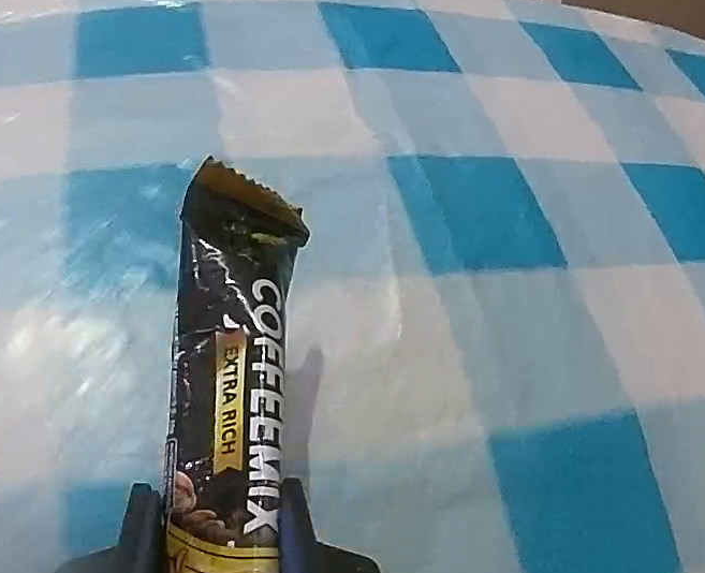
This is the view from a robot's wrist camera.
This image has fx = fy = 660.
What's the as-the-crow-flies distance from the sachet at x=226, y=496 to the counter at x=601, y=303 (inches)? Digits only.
6.2
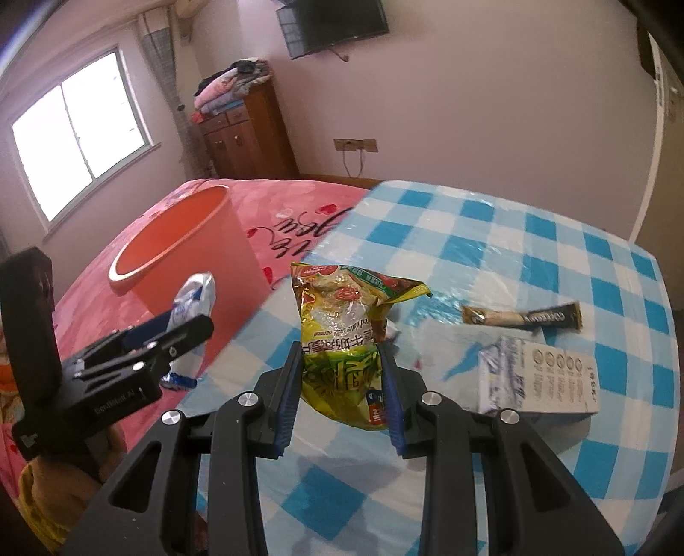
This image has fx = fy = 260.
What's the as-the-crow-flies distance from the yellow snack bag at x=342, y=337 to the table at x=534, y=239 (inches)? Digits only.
14.0
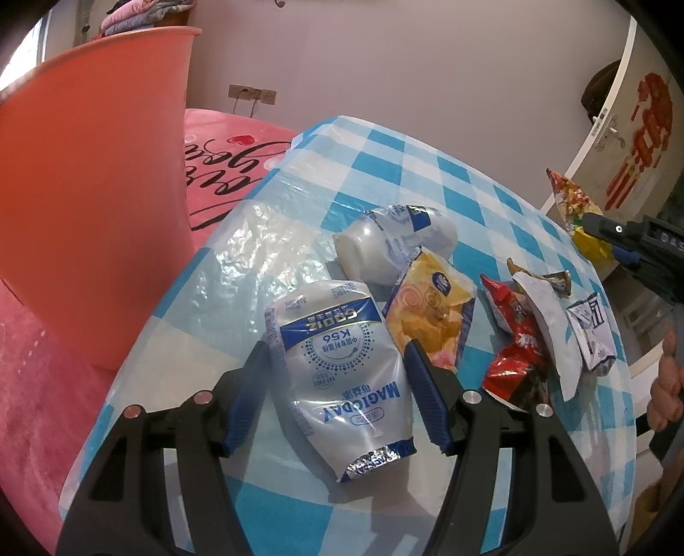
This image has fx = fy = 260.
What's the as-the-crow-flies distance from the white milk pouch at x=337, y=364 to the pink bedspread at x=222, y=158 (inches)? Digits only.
17.4
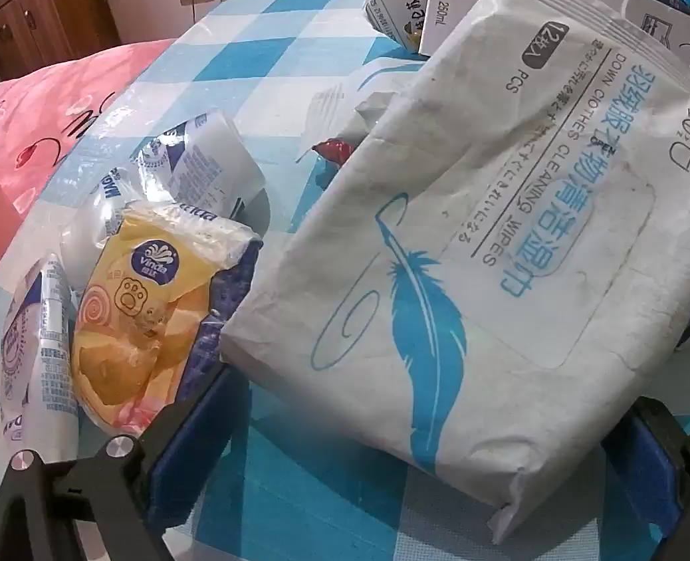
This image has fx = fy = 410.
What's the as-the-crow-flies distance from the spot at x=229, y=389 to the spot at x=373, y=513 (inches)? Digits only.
2.0
